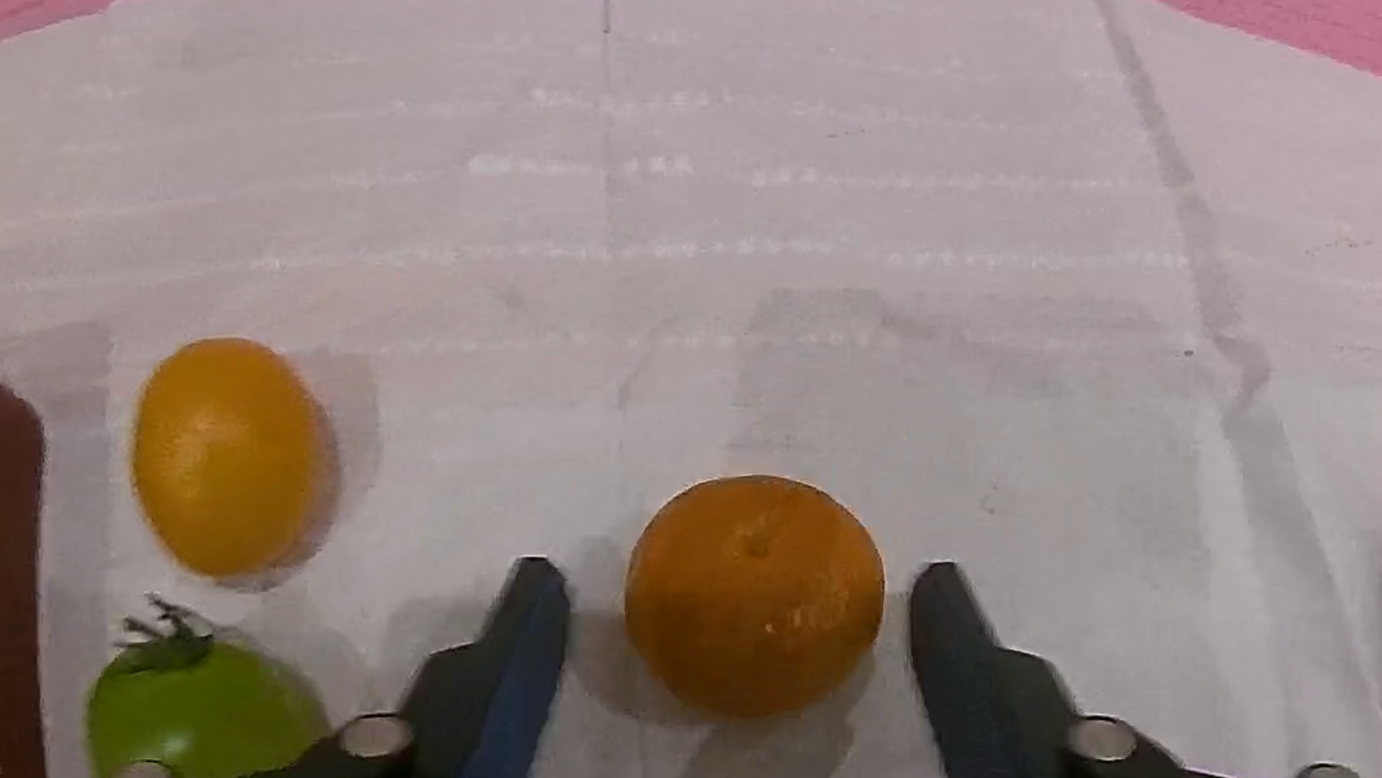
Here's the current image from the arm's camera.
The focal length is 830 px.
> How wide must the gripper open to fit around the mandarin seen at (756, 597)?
0.037 m
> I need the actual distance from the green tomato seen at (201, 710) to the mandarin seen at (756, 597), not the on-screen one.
0.080 m
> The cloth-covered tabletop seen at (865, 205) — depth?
0.169 m
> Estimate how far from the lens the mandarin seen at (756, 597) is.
0.107 m
